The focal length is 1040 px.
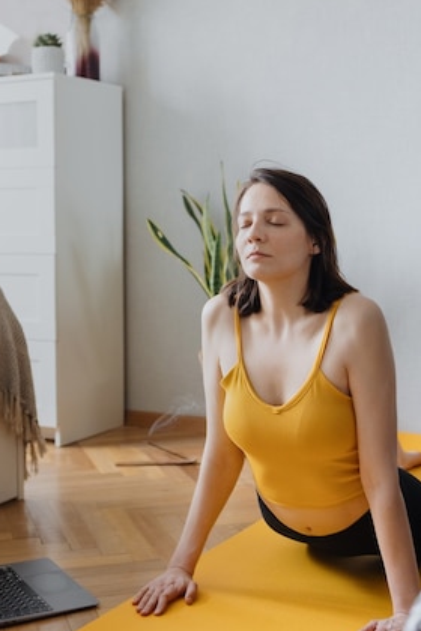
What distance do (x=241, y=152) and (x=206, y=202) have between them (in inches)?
8.4

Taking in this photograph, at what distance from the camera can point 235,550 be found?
2.35 metres

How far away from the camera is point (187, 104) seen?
3.73 meters

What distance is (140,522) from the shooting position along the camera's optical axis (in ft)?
8.78

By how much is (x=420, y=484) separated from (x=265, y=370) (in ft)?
1.45

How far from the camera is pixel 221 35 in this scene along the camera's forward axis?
3649 millimetres

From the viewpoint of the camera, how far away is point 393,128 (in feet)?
11.1

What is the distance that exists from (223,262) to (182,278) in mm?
346

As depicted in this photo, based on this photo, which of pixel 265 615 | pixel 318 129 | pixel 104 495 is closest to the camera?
pixel 265 615

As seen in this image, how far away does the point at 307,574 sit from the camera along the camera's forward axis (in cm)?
218

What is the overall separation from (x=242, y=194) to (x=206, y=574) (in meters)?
0.81

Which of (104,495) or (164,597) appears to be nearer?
(164,597)

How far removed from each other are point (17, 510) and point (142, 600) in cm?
85

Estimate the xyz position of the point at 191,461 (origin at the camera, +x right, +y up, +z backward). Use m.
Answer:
(-0.06, -0.47, -3.35)

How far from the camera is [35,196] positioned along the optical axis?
354 cm

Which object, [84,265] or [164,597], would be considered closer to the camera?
[164,597]

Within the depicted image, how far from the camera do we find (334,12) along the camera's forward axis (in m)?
3.43

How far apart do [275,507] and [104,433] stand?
1.76 m

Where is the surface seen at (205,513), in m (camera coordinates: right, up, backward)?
(-0.01, -0.40, -2.08)

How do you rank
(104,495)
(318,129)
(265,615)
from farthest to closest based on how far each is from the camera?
(318,129) → (104,495) → (265,615)

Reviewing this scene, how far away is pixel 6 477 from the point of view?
9.28ft

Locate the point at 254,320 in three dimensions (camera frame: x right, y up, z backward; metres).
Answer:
(0.09, -0.01, -2.06)

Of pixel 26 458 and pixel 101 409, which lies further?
pixel 101 409
